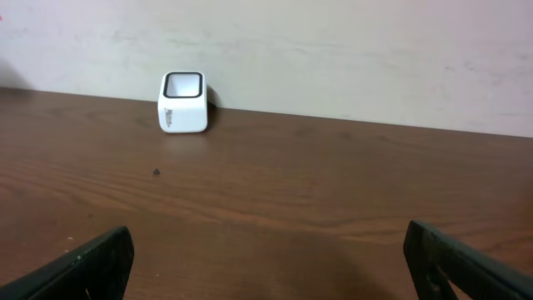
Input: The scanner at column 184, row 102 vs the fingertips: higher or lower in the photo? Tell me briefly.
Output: In the photo, the scanner at column 184, row 102 appears higher than the fingertips.
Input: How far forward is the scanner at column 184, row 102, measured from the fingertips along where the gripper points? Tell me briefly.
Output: The scanner at column 184, row 102: 39.1 cm.
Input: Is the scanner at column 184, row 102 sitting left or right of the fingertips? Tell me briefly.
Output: left
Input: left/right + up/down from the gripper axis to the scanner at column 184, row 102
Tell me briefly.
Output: Move the gripper 14.2 cm left and 5.0 cm down.
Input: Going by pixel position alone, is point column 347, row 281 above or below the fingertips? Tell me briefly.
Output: Point column 347, row 281 appears below the fingertips in the frame.
